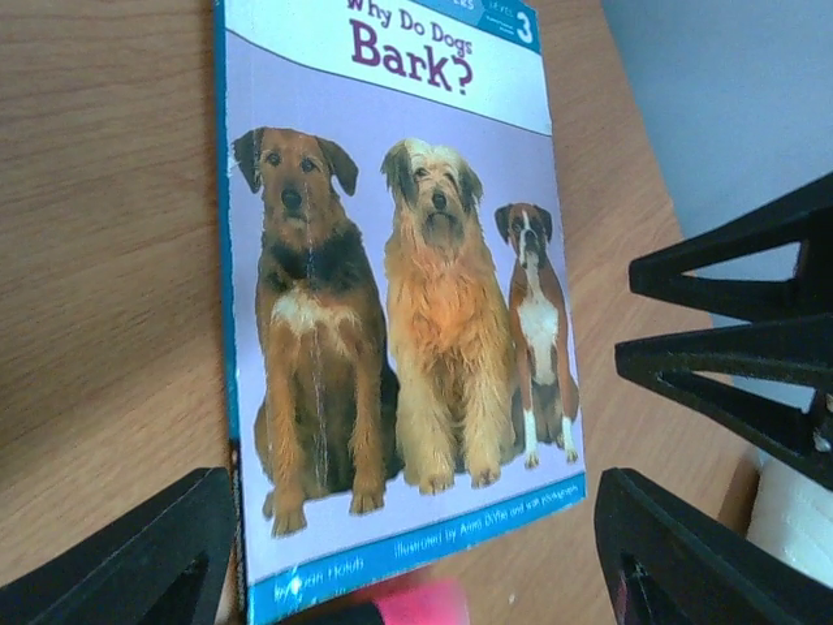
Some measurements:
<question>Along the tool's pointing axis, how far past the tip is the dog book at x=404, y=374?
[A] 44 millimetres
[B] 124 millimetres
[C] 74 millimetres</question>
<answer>[C] 74 millimetres</answer>
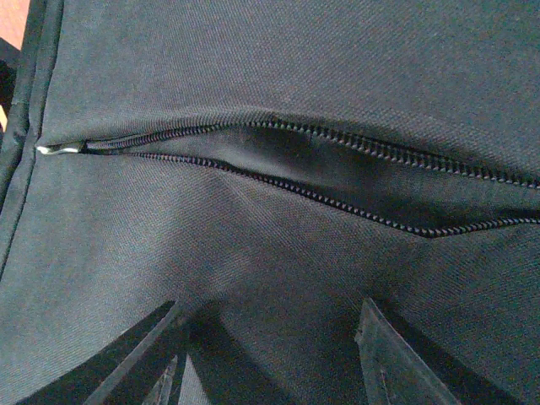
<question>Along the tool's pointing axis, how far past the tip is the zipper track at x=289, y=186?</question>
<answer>18 millimetres</answer>
